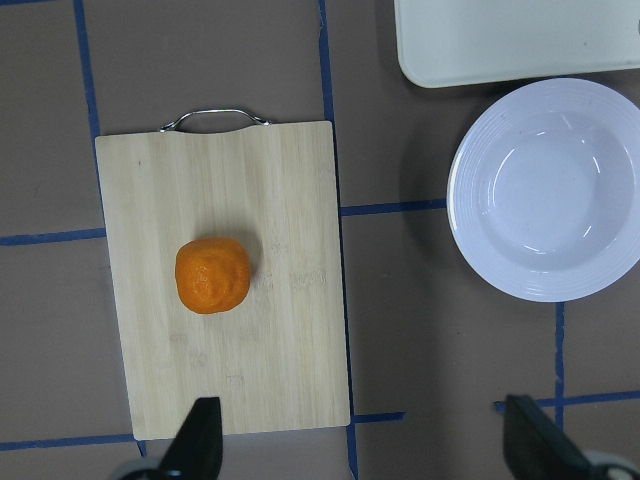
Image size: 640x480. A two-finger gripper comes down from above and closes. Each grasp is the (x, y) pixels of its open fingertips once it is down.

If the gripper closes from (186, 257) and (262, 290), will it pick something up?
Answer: No

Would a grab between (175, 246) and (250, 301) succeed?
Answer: Yes

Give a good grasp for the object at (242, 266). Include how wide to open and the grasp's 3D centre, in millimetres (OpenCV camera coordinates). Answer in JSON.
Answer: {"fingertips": [[170, 275], [259, 273]], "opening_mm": 87, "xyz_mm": [-106, 32, 454]}

